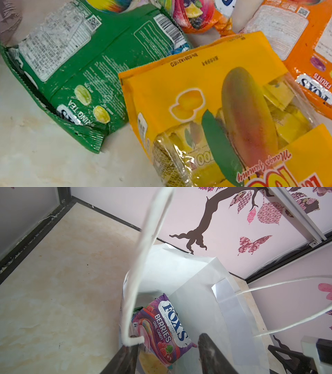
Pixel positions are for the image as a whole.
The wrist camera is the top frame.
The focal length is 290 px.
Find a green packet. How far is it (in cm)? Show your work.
Location: (79, 76)
Edges: (42, 108), (149, 2)
Span in the image = sqrt((149 - 42)^2 + (108 - 2)^2) = 151 px
Actual span: about 13.5 cm
Depth = focal length * actual span / span in the image = 290 * 13.5 / 151 = 25.9 cm
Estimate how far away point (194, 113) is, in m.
0.225
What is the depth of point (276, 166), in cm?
21.8
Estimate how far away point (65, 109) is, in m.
0.254
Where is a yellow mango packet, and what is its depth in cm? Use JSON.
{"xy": [237, 138], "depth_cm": 22.4}
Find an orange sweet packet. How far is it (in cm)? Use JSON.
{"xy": [313, 39], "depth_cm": 30.6}
